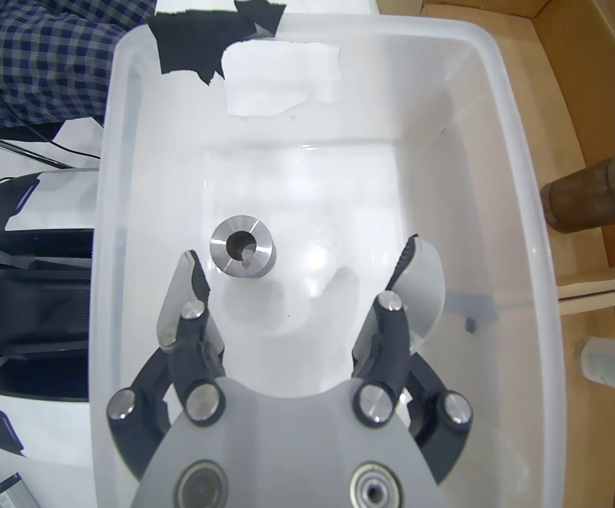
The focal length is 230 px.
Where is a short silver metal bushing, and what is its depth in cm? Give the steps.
Position in the image: (242, 247)
Edge pixels: (210, 246), (274, 246)
Span in pixels = 274 − 210 = 64 px
Actual span ≈ 3.9 cm
Distance = focal length × actual span / span in pixels = 230 × 3.9 / 64 = 14.0 cm
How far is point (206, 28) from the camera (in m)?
0.106
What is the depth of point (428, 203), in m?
0.167
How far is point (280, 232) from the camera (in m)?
0.192
